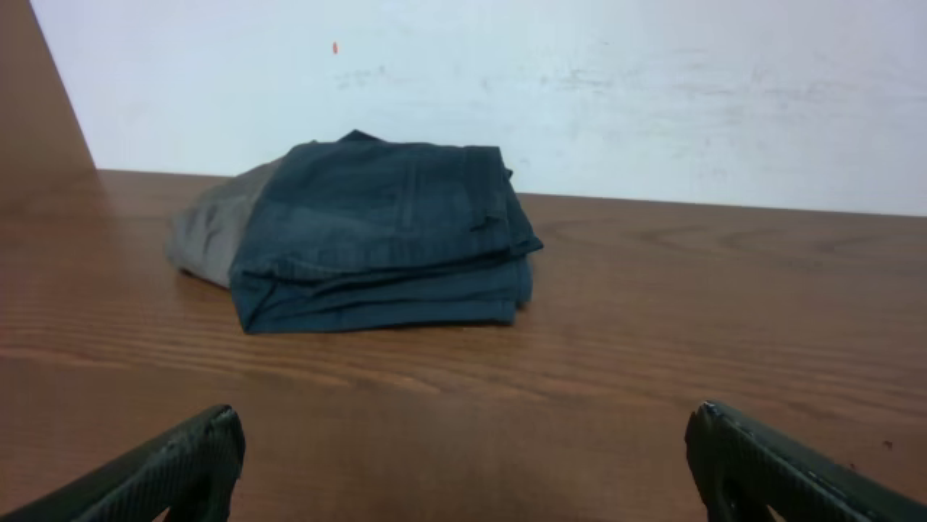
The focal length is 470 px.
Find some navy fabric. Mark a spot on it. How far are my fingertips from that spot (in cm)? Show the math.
Where the fingertips would meet: at (462, 429), depth ≈ 9.5 cm
Navy fabric: at (387, 241), depth ≈ 38.2 cm
Forward = object depth − fingertip depth = 38.2 − 9.5 = 28.7 cm
Right of the fingertips ≈ -6.3 cm
Down from the fingertips ≈ -5.1 cm
Distance = √(forward² + right² + down²) = √(28.7² + (-6.3)² + (-5.1)²) = 29.8 cm
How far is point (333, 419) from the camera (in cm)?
29.6
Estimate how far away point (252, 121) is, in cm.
58.1
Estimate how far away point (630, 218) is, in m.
0.563
